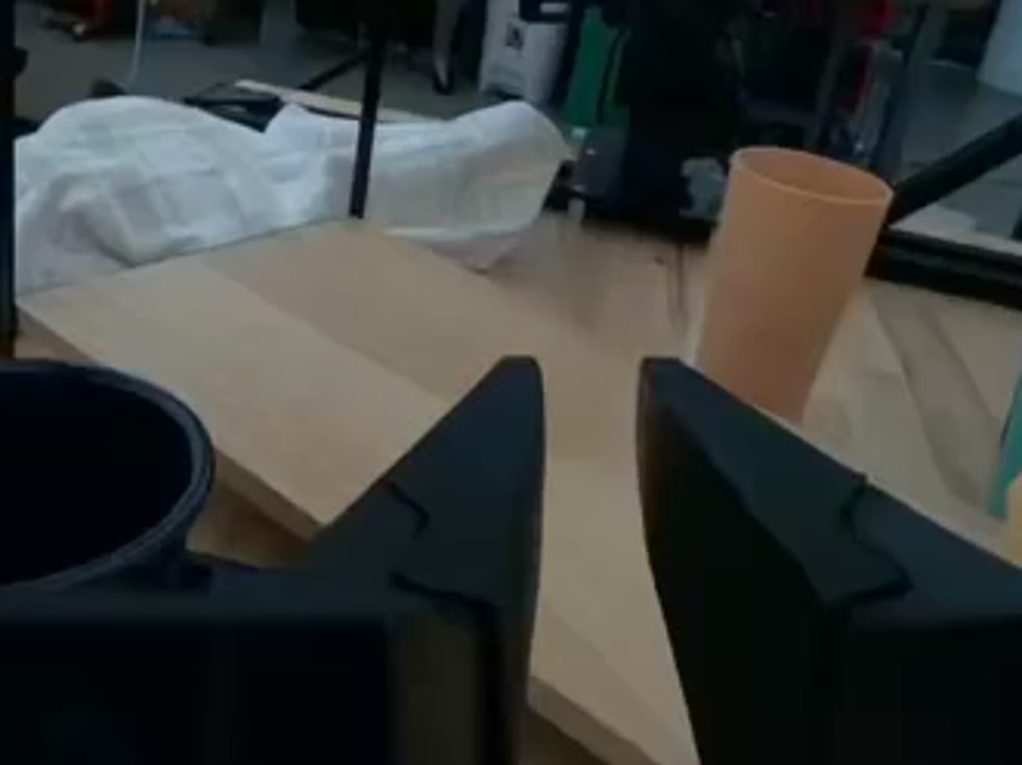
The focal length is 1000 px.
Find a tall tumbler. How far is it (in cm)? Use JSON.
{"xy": [804, 202], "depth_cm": 45.4}
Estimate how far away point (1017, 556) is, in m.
0.232
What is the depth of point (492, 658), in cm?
6.1
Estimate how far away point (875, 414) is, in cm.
54.8
